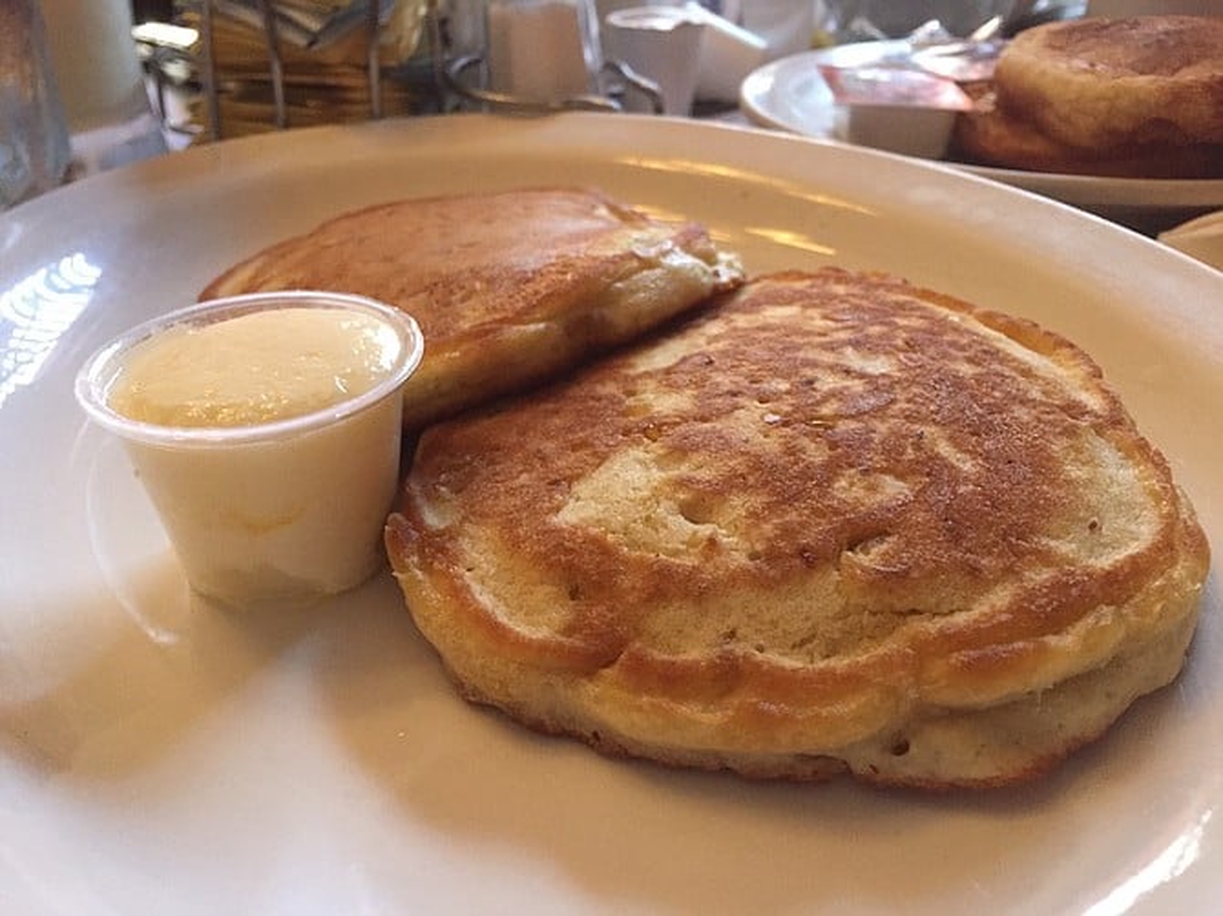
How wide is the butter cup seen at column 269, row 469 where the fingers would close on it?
2.4 in
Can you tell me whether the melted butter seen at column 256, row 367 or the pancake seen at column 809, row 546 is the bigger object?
the pancake
